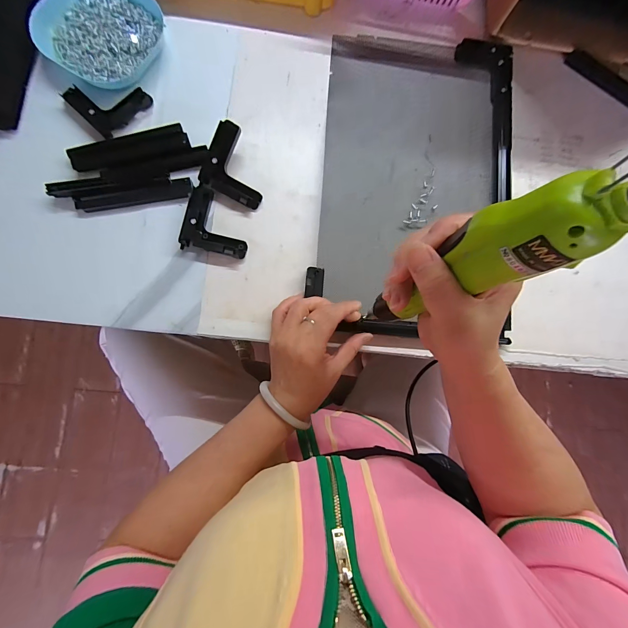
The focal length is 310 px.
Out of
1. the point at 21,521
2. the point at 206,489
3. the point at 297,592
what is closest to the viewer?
the point at 297,592

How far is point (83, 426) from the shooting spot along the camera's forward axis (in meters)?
1.012

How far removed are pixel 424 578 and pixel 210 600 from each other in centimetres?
13.4

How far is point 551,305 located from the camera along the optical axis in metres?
0.406

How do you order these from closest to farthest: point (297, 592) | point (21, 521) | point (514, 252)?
1. point (514, 252)
2. point (297, 592)
3. point (21, 521)

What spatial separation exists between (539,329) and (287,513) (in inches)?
15.09

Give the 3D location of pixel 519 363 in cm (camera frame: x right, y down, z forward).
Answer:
(26.0, 6.2, 38.9)

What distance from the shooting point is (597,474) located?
1.196 meters

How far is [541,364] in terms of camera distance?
39.3 centimetres

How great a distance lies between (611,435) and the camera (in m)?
1.158

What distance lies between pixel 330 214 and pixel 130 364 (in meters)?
0.379

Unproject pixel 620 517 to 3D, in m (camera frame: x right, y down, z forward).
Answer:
(1.184, 0.786, 1.190)

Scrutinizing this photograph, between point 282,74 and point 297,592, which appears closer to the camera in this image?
point 297,592

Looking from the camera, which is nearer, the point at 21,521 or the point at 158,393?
the point at 158,393

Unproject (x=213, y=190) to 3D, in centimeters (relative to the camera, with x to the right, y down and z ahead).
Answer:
(-11.9, -14.7, 36.6)

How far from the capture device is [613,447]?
1.159m

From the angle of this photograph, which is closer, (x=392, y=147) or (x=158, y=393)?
(x=392, y=147)

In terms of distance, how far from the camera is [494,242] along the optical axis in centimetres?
15.6

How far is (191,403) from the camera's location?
480 mm

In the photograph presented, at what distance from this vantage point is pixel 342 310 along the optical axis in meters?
0.310

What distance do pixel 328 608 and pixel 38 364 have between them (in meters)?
1.202

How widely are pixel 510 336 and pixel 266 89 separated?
439 mm

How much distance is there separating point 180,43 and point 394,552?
567mm
